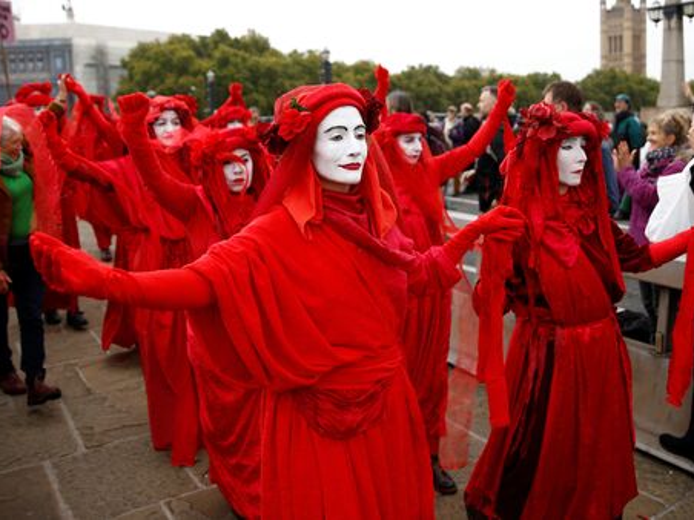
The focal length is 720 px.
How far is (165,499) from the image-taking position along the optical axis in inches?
161

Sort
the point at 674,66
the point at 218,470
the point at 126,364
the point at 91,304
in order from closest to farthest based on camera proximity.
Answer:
the point at 218,470, the point at 126,364, the point at 91,304, the point at 674,66

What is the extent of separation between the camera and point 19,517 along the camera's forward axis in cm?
396

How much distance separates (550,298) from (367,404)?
1.12 m

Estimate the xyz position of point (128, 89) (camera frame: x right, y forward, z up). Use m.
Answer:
(-15.61, 52.11, 12.18)

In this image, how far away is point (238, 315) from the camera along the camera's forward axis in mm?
2218

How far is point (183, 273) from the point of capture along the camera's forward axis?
2137 mm

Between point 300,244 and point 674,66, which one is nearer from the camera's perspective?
point 300,244

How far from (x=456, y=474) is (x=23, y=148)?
3.76 m

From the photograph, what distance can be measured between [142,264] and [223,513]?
73.7 inches

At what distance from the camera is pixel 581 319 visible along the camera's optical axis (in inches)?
122

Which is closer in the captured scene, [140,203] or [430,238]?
[430,238]

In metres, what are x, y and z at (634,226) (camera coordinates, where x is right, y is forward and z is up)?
(2.22, 5.46, 0.26)

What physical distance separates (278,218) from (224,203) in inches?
67.5

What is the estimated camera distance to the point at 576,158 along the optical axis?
9.80 feet

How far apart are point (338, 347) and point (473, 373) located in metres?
0.88

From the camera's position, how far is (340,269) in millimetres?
2339

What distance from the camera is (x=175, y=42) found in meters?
52.6

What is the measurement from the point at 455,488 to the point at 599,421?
3.80ft

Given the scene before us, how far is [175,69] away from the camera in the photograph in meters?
50.6

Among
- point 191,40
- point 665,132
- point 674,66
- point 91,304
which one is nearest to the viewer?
point 665,132

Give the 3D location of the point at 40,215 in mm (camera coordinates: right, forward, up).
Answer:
(-1673, 4007, 243)

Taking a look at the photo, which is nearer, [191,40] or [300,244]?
[300,244]
